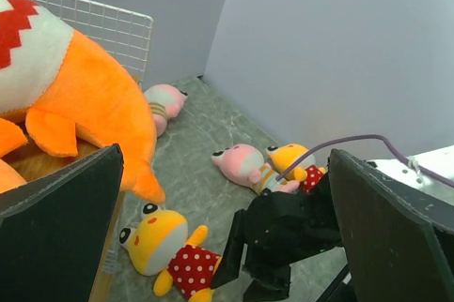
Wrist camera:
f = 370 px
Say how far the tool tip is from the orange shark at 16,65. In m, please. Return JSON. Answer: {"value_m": 0.168}
